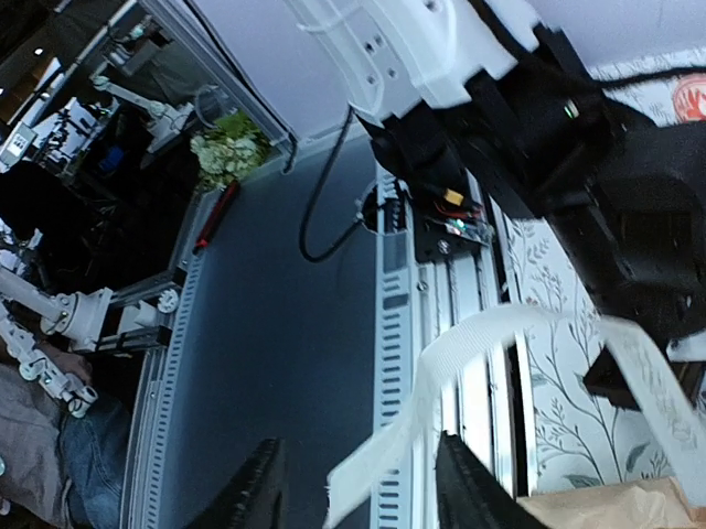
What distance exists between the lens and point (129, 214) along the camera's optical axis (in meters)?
2.254

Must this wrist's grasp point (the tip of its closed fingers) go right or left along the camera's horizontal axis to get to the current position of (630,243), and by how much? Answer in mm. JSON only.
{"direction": "right", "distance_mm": 114}

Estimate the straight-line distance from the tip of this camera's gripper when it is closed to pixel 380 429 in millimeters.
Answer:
257

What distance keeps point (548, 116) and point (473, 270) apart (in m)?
0.224

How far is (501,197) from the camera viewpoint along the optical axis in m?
0.186

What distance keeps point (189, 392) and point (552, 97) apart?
1.767ft

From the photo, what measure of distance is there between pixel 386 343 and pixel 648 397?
25.1cm

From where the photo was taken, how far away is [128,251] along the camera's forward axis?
6.969 ft

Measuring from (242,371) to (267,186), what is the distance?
318 millimetres

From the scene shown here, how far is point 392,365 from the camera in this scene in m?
0.354

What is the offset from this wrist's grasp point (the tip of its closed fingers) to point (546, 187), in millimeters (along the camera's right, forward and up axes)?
(92, 71, 89)

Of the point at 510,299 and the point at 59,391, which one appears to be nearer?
the point at 510,299

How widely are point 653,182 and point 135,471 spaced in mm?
685

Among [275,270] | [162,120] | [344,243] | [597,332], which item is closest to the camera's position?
[597,332]

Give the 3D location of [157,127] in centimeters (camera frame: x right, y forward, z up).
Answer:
(-62.9, 102.9, 43.0)

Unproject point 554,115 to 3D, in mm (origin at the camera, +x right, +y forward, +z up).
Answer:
(93, 150, 69)

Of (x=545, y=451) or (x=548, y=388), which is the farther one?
(x=548, y=388)

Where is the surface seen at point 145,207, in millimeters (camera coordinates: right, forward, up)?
(-1419, 2253, 371)

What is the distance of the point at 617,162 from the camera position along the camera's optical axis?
4.89 inches

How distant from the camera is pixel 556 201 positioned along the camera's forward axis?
0.536 feet

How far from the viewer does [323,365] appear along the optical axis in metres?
0.394

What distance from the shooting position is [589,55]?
0.431 metres

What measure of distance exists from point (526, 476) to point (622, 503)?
0.191 m

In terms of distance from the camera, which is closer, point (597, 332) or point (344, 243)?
point (597, 332)

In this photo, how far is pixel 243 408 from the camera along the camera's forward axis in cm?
42.0

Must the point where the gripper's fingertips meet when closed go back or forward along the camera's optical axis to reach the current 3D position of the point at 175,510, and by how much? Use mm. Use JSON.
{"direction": "back", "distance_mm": 34}

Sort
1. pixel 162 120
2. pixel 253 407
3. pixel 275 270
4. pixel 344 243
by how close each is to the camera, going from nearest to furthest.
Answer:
1. pixel 253 407
2. pixel 344 243
3. pixel 275 270
4. pixel 162 120
